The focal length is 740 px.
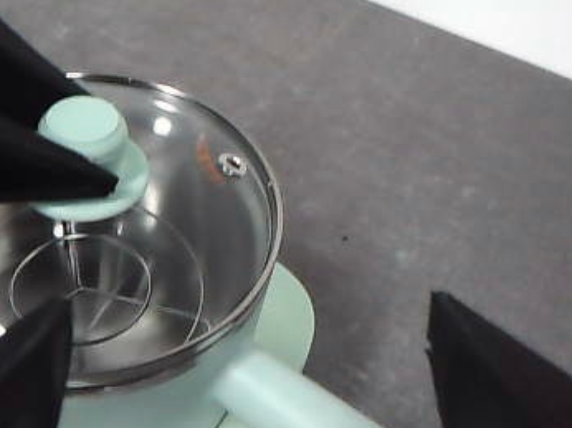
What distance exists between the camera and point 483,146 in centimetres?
59.0

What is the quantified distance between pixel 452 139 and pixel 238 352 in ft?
1.170

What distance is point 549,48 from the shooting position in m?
0.665

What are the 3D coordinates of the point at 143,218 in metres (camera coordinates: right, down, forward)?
(-0.064, 0.002, 0.332)

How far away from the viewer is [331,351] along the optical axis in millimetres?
440

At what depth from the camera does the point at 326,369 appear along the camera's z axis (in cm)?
43.1

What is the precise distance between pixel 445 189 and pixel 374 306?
0.128 meters

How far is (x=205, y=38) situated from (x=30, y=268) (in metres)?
0.355

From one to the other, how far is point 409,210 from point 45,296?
285mm

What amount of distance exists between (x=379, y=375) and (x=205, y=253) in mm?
155

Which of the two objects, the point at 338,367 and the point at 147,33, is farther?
the point at 147,33

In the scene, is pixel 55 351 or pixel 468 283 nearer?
pixel 55 351

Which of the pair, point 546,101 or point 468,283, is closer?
point 468,283

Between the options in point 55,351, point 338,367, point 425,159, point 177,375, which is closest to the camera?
point 55,351

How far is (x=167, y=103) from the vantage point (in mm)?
333

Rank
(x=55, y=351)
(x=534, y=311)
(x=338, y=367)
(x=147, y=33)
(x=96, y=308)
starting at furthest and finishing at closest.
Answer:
(x=147, y=33)
(x=534, y=311)
(x=338, y=367)
(x=96, y=308)
(x=55, y=351)

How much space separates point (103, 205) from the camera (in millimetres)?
267

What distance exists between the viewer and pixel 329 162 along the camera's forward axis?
54.6 centimetres

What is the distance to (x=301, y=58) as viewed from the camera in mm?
631

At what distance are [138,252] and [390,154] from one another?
0.283 meters

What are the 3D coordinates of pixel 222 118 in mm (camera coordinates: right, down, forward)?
(-29, -43, 334)

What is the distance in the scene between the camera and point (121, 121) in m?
0.265

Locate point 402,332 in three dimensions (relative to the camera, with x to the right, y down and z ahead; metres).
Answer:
(0.069, 0.070, 0.457)
